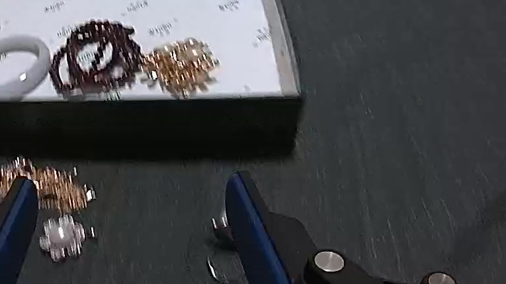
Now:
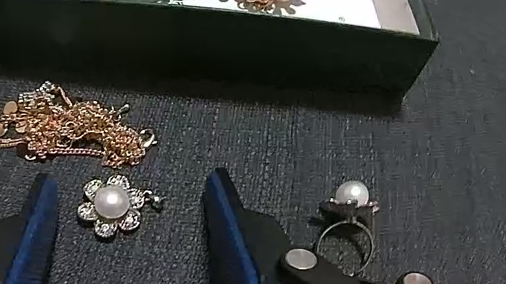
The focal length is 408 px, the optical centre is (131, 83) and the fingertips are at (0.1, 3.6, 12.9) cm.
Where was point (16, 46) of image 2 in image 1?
out of view
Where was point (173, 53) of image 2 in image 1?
[105, 131]
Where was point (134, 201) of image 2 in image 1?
[77, 234]
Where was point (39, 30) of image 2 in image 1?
[15, 123]
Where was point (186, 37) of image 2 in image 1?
[120, 119]
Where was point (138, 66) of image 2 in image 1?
[84, 142]
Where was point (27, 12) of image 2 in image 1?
[6, 110]
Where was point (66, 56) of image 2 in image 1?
[35, 139]
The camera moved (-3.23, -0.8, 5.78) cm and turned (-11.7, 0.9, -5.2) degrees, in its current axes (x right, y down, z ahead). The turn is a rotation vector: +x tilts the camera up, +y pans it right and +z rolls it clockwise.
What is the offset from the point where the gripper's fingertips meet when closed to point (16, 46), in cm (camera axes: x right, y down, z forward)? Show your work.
Same point in image 1: out of view, so can't triangulate
Depth by eye ≈ 16.2 cm
Right of the camera = (x - centre x) * depth / focal length = (16 - 131) * 16.2 / 408 = -4.6 cm
Down from the camera = (y - centre y) * depth / focal length = (46 - 83) * 16.2 / 408 = -1.5 cm
Offset = (right, down, depth) - fingertips = (-4.6, -1.5, 16.2) - (0.1, 3.6, 12.9) = (-4.7, -5.1, 3.3) cm
Is that point where the fingertips would close? no
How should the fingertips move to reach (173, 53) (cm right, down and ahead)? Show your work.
Same point in image 1: (105, 131)
Lens distortion: small
Corrected for the turn = (105, 131) rotated by (11.7, -0.9, 5.2) degrees = (98, 45)
Shift in x = 98 - 173 = -75 px
Pixels from centre = 98 - 131 = -33 px
Depth = (focal length * move right - pixels from centre * move ahead) / shift = (408 * (-3.23) - (-33) * 5.78) / (-75) = (-1317.84 - (-190.74)) / (-75) = -1127.1 / (-75) = 15.0 cm
Right of the camera = (x - centre x) * depth / focal length = (173 - 131) * 15.0 / 408 = 1.5 cm
Down from the camera = (y - centre y) * depth / focal length = (53 - 83) * 15.0 / 408 = -1.1 cm
Offset = (right, down, depth) - fingertips = (1.5, -1.1, 15.0) - (0.1, 3.6, 12.9) = (1.4, -4.7, 2.1) cm
Is that point where the fingertips would close? no
